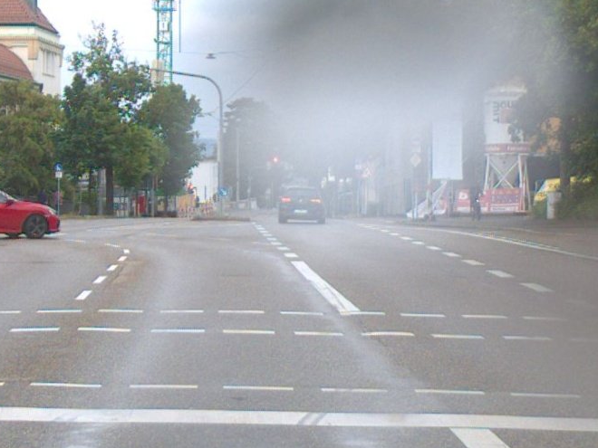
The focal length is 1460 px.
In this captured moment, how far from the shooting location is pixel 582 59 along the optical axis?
50331 mm

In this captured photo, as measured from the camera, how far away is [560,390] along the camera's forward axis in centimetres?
1082

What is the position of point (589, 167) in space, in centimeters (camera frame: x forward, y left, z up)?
(5623, -1100, 203)

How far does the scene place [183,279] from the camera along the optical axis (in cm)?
2197

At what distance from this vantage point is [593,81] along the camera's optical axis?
46.6 meters

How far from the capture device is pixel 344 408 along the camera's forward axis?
979 centimetres

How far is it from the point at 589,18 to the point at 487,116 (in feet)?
108

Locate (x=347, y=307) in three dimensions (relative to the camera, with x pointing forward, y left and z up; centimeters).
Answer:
(1737, -57, -93)

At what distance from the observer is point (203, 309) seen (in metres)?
16.9

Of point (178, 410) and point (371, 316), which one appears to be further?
point (371, 316)

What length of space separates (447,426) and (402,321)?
6619mm

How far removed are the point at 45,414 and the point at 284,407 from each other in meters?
1.62

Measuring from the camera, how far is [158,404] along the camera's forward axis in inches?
387

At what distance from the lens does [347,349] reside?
13030mm

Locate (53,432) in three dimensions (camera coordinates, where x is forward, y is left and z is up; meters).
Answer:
(8.62, 1.45, -1.17)

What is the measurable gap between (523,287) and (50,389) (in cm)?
1237

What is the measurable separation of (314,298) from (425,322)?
3038mm

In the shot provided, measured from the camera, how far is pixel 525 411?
383 inches

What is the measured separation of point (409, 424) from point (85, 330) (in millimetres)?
5720
